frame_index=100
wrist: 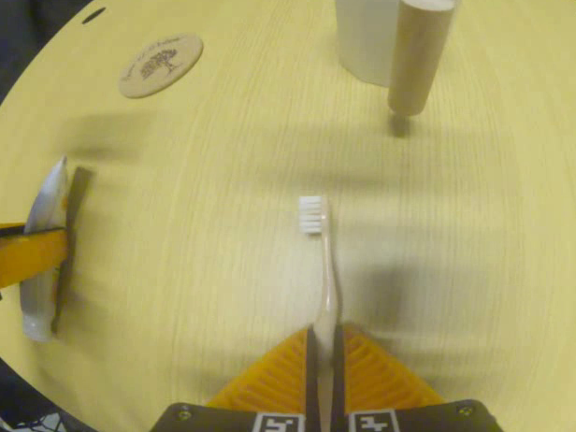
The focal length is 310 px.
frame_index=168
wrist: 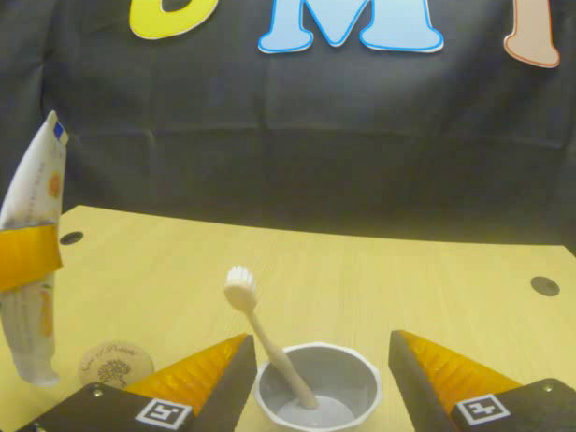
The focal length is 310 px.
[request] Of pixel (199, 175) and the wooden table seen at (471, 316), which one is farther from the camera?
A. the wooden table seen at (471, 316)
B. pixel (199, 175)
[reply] B
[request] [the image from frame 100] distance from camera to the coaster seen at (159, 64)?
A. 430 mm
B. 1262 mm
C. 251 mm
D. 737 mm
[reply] C
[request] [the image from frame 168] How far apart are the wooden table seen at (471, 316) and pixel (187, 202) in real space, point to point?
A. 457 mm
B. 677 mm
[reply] B
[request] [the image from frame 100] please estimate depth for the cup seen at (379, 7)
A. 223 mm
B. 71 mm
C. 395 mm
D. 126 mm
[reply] D
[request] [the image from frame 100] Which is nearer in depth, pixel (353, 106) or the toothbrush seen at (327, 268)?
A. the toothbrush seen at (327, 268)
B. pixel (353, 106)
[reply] A
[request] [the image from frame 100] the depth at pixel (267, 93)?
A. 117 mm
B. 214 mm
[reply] B
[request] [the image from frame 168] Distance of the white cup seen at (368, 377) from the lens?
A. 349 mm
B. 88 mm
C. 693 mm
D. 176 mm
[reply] D
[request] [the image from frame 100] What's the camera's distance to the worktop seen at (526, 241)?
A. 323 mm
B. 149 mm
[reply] B
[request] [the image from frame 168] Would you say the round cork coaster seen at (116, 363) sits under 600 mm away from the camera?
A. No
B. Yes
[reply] B
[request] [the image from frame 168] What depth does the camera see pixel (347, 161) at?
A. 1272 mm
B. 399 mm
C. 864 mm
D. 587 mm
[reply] D
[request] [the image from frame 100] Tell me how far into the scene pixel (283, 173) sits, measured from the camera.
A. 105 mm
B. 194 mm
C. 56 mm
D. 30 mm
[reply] B
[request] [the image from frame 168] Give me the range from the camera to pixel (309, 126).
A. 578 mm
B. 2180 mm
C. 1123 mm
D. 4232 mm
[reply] A
